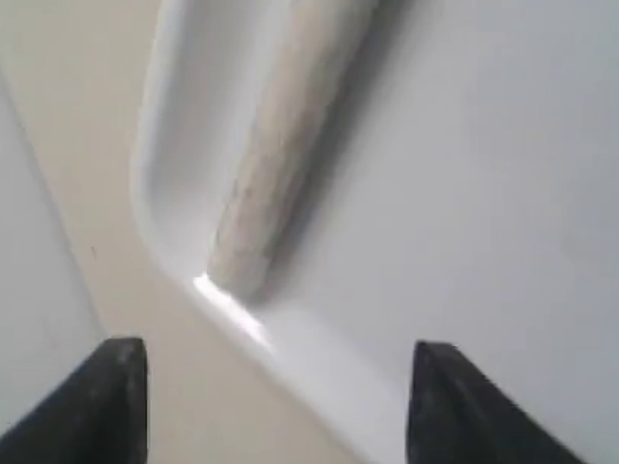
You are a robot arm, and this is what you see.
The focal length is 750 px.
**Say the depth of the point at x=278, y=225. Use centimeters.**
17.6 centimeters

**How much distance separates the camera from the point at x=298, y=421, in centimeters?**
21.7 centimeters

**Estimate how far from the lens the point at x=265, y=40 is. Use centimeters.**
15.0 centimeters

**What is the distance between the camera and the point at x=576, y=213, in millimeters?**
135 millimeters

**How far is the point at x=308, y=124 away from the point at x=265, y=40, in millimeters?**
19 millimeters

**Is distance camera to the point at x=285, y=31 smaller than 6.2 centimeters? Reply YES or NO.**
NO

